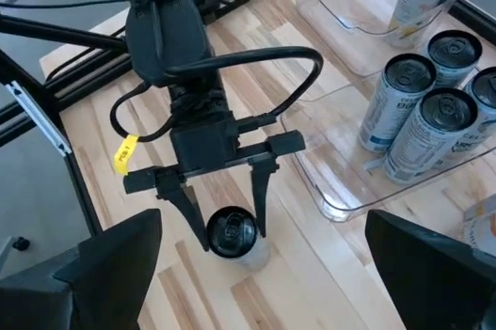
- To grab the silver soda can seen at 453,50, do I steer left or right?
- right
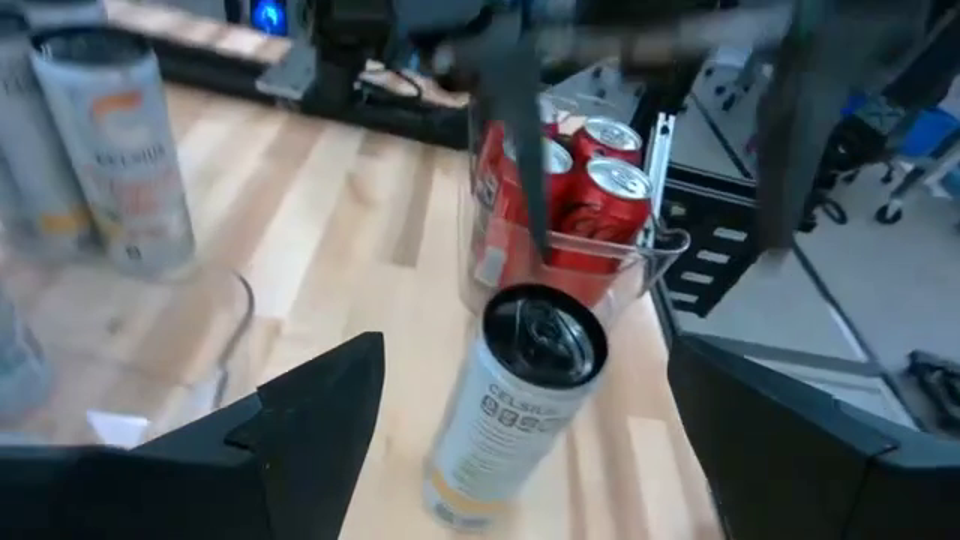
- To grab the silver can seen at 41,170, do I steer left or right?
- left
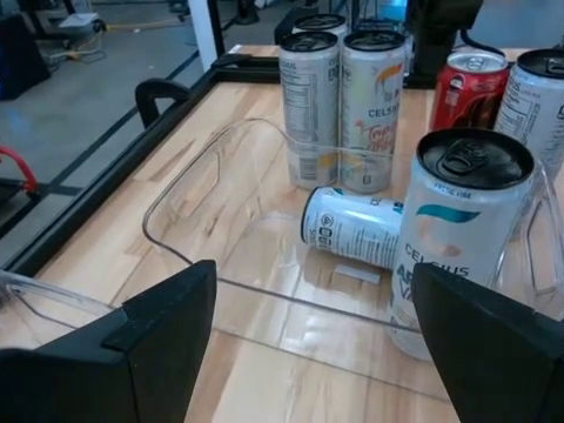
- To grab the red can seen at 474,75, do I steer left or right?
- right
